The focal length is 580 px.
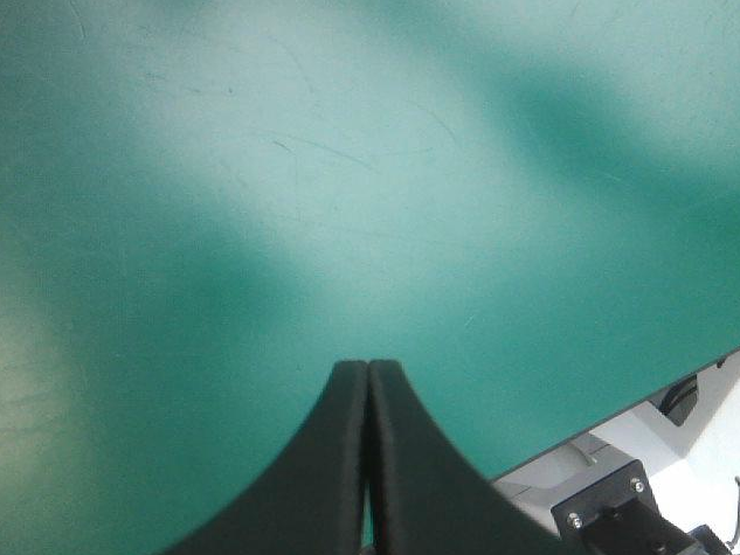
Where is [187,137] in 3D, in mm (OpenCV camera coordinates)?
(-81, -63, 256)

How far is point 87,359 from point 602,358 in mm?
257

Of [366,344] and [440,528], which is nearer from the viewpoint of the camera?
[440,528]

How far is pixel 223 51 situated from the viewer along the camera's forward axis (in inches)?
10.07

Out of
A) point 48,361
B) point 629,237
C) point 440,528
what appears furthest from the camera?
point 629,237

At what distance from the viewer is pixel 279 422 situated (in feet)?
0.912

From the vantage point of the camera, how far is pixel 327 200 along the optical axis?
0.274m

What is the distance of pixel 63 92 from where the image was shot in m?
0.242

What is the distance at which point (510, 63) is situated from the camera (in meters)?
0.290

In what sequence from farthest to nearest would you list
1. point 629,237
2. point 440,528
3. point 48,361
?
point 629,237, point 48,361, point 440,528

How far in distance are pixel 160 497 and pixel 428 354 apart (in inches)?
5.51

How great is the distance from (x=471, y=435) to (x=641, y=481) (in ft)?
0.507

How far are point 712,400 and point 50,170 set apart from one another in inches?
18.02

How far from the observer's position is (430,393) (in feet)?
0.968

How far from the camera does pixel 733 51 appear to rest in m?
0.321

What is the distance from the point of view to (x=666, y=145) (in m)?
0.317

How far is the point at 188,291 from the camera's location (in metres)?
0.262

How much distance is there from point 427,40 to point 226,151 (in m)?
0.112

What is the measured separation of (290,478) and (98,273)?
20.8 centimetres

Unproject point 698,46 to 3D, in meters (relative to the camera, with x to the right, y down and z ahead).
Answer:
(0.180, -0.127, 0.316)

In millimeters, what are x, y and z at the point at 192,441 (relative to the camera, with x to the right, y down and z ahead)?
(-81, 75, 269)

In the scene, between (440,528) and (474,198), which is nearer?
(440,528)
